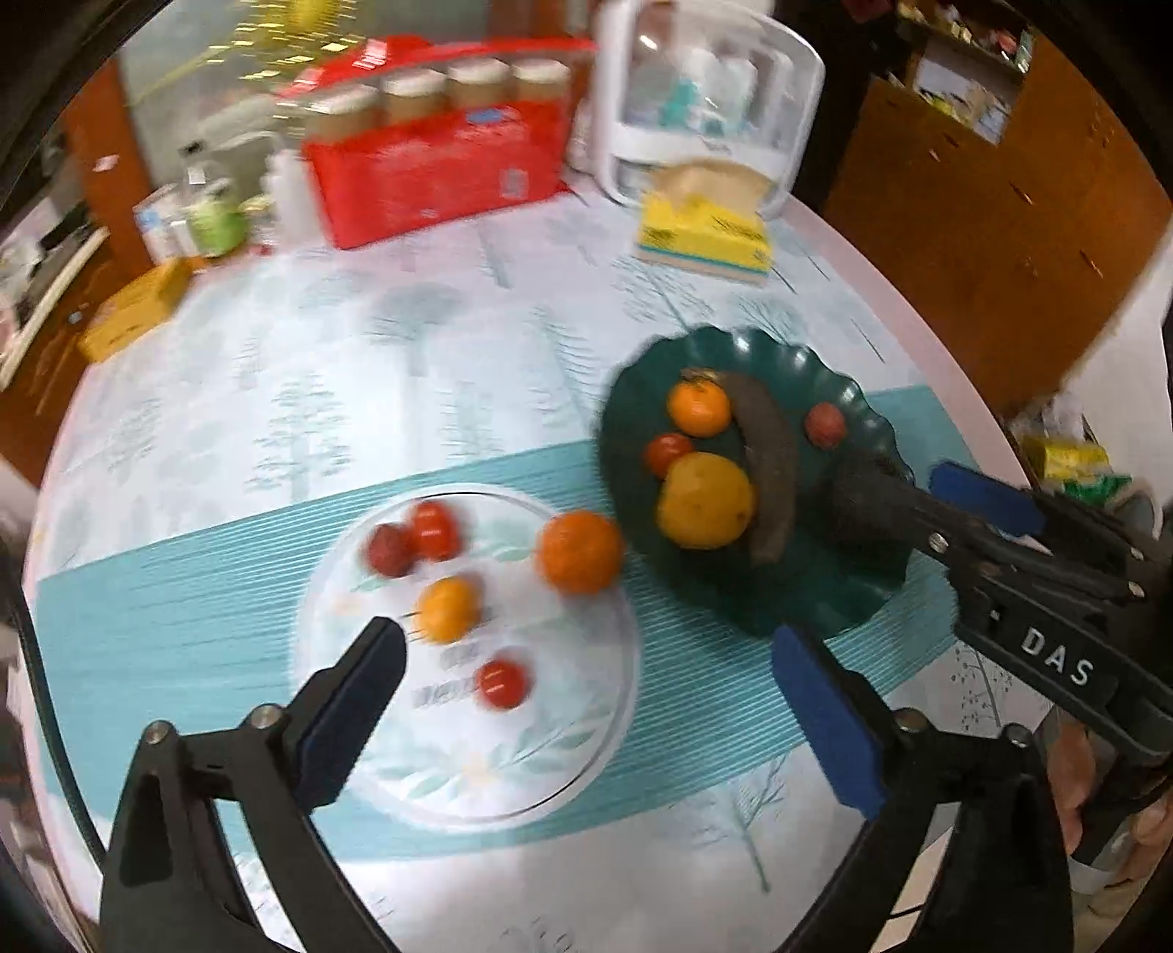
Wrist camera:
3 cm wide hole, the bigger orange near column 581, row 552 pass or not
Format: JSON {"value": false}
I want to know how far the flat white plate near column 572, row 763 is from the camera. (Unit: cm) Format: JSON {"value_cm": 20.4}
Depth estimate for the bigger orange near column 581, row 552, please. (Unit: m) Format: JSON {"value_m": 0.224}
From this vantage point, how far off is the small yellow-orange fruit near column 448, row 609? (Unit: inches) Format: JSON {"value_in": 8.4}
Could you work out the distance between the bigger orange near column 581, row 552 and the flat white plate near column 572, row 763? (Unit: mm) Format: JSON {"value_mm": 112}
